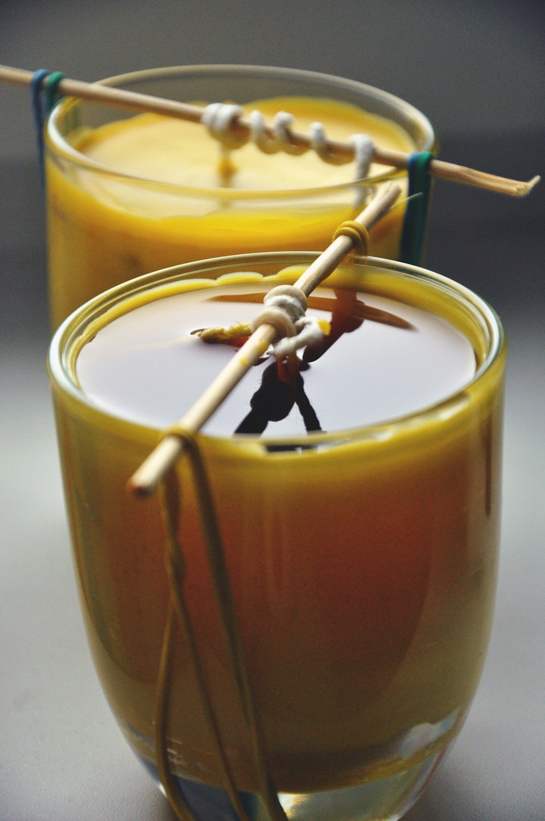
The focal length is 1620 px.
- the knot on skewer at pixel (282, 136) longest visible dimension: 1.4 inches
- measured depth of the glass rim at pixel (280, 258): 11.0 inches
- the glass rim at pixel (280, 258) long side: 2.8 inches
